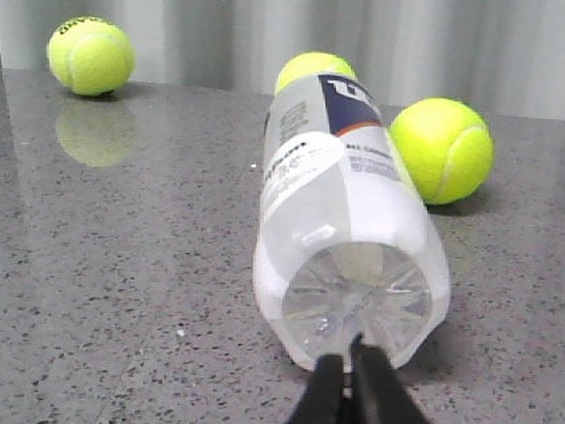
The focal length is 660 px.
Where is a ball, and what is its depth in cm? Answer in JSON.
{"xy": [90, 52], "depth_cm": 53.7}
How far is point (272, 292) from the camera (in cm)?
22.6
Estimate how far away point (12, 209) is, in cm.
35.9
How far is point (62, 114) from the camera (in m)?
0.518
